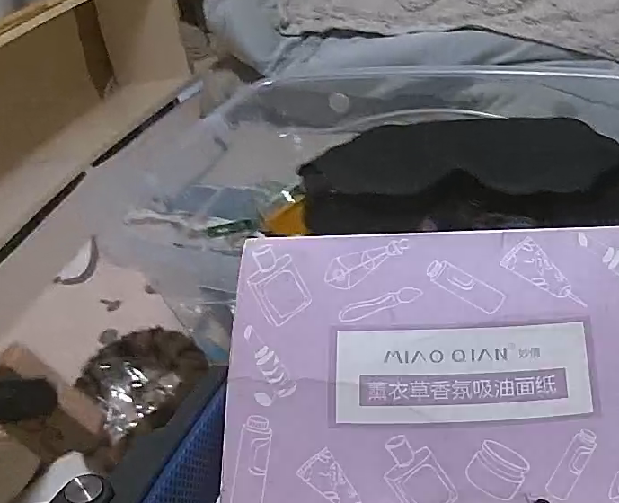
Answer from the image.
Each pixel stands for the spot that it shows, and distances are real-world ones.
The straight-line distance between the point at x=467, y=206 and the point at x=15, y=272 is 0.65 m.
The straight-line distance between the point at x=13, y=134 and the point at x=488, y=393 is 1.17 m.
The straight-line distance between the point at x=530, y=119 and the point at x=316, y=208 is 0.18 m.
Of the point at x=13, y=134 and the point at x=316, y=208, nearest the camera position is the point at x=316, y=208.
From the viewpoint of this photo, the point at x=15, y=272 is 0.73 m away.
